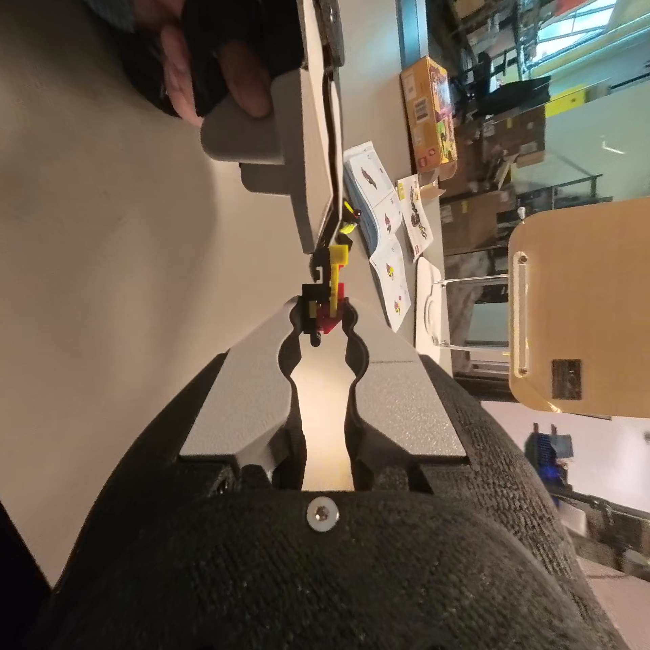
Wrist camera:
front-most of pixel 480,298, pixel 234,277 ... pixel 234,277
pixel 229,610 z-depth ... 1.6 inches
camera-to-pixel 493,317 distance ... 169.9 inches
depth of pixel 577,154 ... 174.8 inches
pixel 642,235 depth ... 16.1 inches
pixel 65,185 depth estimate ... 5.3 inches
